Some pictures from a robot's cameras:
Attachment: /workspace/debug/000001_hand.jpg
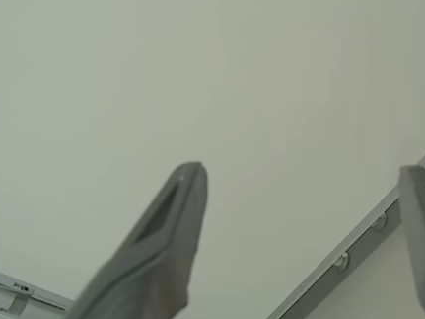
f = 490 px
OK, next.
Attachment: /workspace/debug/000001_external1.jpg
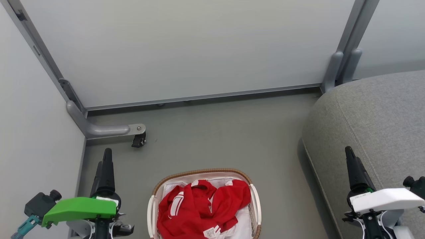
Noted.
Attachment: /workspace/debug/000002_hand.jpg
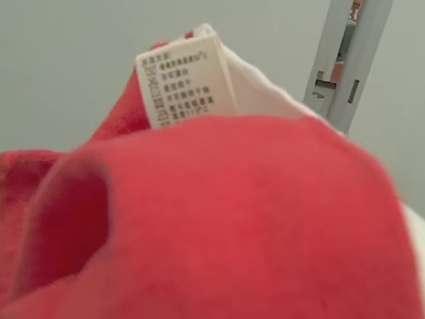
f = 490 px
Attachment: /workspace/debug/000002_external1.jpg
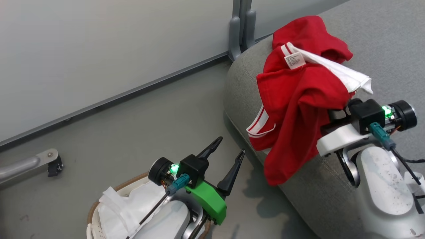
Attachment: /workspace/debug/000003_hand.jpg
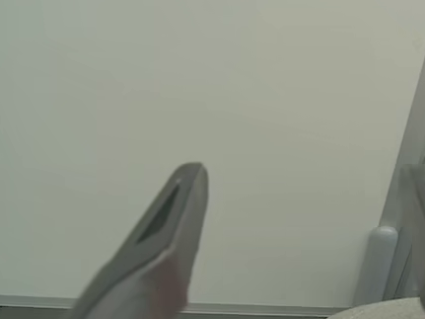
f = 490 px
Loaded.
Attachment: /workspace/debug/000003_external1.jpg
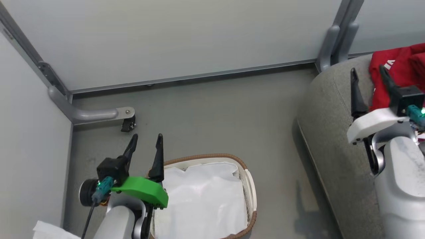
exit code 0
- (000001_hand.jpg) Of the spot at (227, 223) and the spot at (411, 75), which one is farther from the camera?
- The spot at (227, 223) sits farther back.
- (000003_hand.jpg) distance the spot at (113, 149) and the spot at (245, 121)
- It comes to 16.0 centimetres.
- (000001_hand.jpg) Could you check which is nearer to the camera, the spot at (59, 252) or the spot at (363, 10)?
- The spot at (363, 10), by the look of it.
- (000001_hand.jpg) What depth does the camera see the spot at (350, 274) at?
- Estimated at 88.4 centimetres.
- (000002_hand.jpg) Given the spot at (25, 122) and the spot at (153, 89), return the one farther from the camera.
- My answer is the spot at (25, 122).
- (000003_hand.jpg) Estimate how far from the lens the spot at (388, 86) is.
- I'd say 54.2 centimetres.
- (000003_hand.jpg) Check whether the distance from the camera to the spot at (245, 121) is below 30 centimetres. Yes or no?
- no
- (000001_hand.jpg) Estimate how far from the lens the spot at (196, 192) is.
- The camera is 10.4 centimetres from the spot at (196, 192).
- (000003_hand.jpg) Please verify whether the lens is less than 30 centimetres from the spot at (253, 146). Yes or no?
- no
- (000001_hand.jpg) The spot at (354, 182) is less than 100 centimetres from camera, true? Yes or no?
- yes
